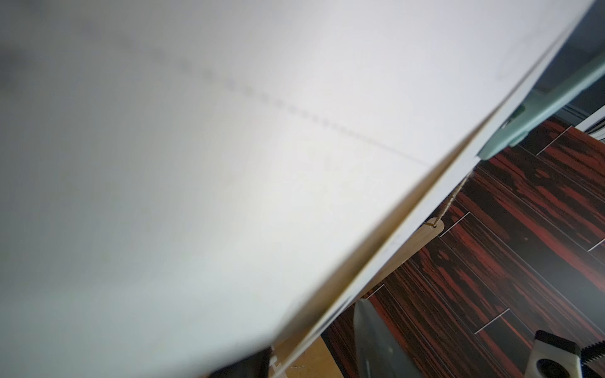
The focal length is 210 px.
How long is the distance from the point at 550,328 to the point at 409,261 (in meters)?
0.335

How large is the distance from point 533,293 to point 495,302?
8.7cm

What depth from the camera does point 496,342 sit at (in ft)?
1.810

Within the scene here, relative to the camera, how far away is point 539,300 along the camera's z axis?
0.534 meters

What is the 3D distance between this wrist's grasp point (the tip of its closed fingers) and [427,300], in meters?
0.683

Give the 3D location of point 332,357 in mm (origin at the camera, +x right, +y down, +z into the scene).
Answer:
(66, 463, 631)

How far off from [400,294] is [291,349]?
70.6 centimetres

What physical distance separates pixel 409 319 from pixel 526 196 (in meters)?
0.460

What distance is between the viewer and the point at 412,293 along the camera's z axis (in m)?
0.646

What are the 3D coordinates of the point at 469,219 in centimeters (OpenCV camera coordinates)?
(46.9, 7.7, 62.3)

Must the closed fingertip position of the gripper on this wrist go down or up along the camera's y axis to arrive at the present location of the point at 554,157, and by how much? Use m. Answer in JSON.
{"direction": "up", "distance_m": 0.137}

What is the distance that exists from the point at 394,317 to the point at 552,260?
0.427 m

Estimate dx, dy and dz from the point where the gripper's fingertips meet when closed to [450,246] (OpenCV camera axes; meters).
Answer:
(0.416, 0.103, 0.535)

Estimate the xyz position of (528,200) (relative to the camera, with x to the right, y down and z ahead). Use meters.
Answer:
(0.598, 0.024, 0.579)

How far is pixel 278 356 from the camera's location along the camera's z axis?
2.67 inches

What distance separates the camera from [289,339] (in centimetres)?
6.8

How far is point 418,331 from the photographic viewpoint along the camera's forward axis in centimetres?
62.2

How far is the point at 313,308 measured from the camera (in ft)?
0.264

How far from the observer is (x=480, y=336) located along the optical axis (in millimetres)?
566

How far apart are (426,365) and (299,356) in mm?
754

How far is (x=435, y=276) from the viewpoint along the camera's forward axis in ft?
2.066
